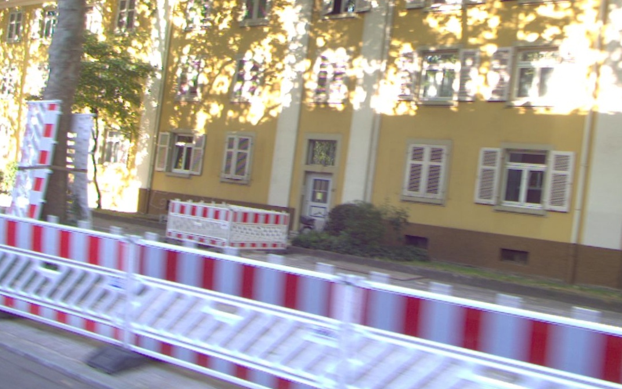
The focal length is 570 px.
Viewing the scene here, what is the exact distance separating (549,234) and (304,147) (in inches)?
344

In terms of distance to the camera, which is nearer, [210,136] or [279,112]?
[279,112]

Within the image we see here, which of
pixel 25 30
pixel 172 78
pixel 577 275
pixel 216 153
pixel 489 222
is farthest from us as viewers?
pixel 25 30

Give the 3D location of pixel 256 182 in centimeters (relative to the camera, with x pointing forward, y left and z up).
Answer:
(2148, 199, 44)

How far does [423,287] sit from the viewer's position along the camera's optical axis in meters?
12.5

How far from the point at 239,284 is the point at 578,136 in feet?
44.8

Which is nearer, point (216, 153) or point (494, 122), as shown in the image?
point (494, 122)

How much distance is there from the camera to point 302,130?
2041cm

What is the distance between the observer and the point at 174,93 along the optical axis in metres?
24.4

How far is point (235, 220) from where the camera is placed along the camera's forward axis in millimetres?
14279

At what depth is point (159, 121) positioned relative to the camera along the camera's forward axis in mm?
24731

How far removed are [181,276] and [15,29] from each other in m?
31.9

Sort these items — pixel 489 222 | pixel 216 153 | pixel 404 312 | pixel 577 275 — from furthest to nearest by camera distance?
1. pixel 216 153
2. pixel 489 222
3. pixel 577 275
4. pixel 404 312

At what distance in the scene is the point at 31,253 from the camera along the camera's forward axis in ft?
18.6

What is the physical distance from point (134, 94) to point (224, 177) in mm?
4693

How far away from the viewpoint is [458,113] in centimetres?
1735

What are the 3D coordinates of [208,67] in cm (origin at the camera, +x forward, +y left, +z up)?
(2345, 409, 491)

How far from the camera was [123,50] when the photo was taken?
23104mm

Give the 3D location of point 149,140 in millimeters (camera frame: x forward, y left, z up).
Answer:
(24928, 6858, 2198)

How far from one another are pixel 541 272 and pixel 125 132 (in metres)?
15.3

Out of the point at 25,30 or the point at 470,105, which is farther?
the point at 25,30

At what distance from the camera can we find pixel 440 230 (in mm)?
17250

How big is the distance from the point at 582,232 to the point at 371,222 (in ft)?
18.7
